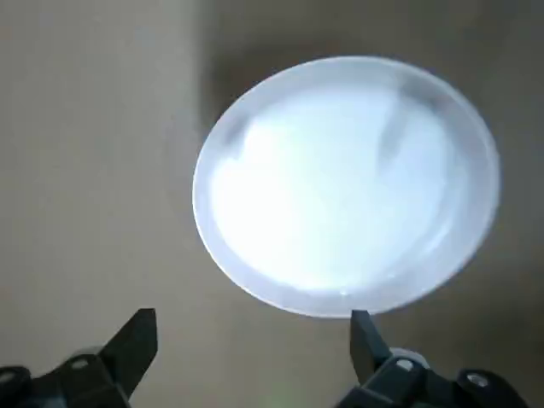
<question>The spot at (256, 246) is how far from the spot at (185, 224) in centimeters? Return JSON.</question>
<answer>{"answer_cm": 5.7}</answer>
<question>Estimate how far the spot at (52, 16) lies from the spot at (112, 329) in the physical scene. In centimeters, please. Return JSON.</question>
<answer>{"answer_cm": 27.2}</answer>
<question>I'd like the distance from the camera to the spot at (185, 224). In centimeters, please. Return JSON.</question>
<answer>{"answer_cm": 25.6}</answer>
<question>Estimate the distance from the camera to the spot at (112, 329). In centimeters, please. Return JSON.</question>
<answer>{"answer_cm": 32.6}</answer>
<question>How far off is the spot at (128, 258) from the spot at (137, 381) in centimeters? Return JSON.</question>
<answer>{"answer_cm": 17.1}</answer>
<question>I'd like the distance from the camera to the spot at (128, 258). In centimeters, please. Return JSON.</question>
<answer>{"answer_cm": 27.8}</answer>
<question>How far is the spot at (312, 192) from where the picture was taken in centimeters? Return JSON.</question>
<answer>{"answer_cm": 22.9}</answer>
